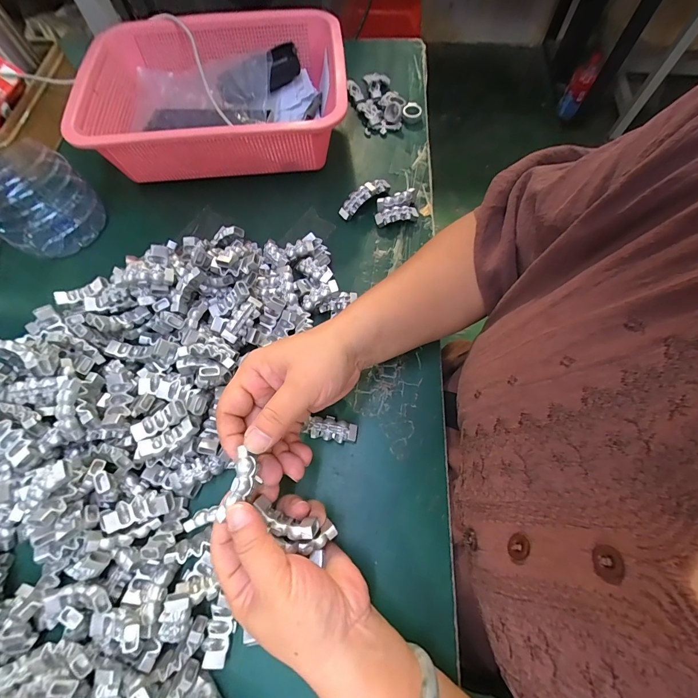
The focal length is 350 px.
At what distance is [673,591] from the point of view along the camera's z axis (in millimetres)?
125

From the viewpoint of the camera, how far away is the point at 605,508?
167 mm

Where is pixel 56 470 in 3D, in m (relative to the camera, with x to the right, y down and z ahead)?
(-0.212, 0.088, 0.253)

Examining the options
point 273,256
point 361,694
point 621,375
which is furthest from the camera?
point 273,256

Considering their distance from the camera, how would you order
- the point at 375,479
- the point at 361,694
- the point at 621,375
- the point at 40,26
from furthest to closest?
the point at 40,26, the point at 375,479, the point at 361,694, the point at 621,375

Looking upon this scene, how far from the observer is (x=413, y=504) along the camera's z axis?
11.32 inches

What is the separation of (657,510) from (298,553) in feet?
0.630

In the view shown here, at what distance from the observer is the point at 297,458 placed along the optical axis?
251 mm

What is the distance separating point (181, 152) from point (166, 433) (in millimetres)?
297

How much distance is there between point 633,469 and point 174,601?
28.5 cm

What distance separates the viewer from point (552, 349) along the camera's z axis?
199 mm

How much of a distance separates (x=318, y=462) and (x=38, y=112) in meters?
0.560

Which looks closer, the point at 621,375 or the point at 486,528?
the point at 621,375

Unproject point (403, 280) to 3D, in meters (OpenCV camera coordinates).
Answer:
(0.046, -0.058, 0.291)

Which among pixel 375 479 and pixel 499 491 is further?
pixel 375 479

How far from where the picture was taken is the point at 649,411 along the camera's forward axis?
15.9 centimetres

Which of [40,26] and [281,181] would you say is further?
[40,26]

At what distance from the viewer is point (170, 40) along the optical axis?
44.2 cm

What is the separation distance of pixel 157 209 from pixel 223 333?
0.731 feet

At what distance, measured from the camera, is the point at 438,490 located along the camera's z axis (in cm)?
29.0

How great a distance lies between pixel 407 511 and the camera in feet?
0.937

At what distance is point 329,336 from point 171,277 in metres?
0.183

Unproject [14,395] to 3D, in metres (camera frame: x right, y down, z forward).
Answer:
(-0.271, 0.037, 0.282)
